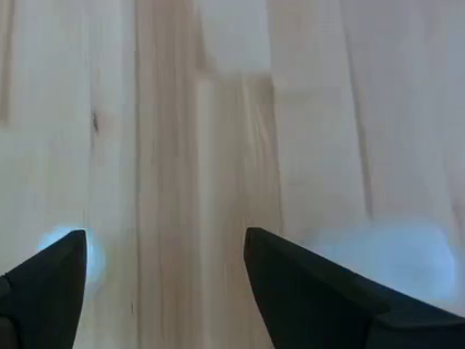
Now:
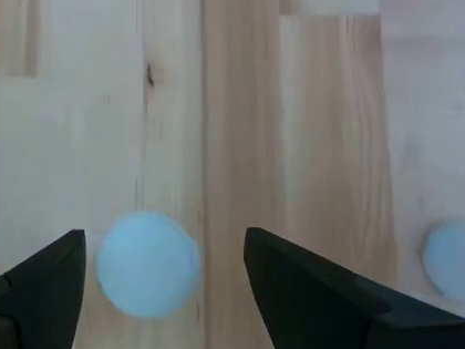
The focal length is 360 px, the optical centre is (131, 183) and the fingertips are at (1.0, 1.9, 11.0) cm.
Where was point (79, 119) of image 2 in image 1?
[40, 156]
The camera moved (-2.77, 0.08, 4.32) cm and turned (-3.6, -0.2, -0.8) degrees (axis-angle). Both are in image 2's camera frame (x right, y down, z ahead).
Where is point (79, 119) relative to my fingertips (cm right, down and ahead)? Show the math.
Same point in image 1: (40, 156)
Lens distortion: small
With the camera's turn undone = (40, 156) rotated by (3.6, 0.2, 0.8) degrees = (41, 132)
Disparity in x = 41 - 79 = -38 px
Pixels from centre = 41 - 131 = -90 px
Depth = (focal length * move right - pixels from centre * move ahead) / disparity = (360 * (-2.77) - (-90) * 4.32) / (-38) = (-997.2 - (-388.8)) / (-38) = -608.4 / (-38) = 16.0 cm
Right of the camera = (x - centre x) * depth / focal length = (79 - 131) * 16.0 / 360 = -2.3 cm
Down from the camera = (y - centre y) * depth / focal length = (119 - 183) * 16.0 / 360 = -2.8 cm
From the fingertips = (right, down, depth) - fingertips = (-2.3, -2.8, 16.0) - (1.0, 1.9, 11.0) = (-3.3, -4.7, 5.0) cm
Between the fingers? no
